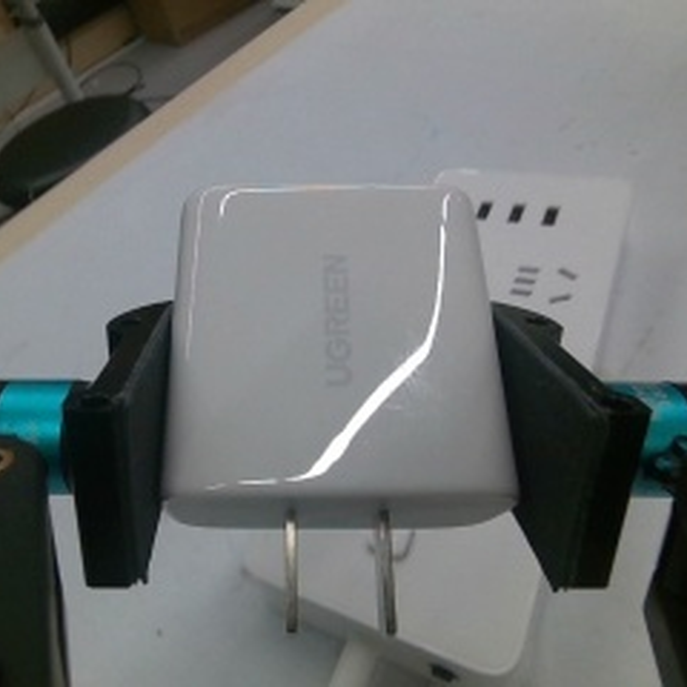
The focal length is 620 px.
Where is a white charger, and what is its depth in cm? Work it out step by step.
Location: (336, 419)
Endpoints: (170, 409), (502, 409)
Span in the image = 502 - 170 = 332 px
Real span ≈ 3.9 cm
Depth = focal length × real span / span in the image = 620 × 3.9 / 332 = 7.3 cm
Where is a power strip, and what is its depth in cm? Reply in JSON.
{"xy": [551, 218], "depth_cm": 26.3}
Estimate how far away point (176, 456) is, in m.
0.071
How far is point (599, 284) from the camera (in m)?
0.233
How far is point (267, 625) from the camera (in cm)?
21.3
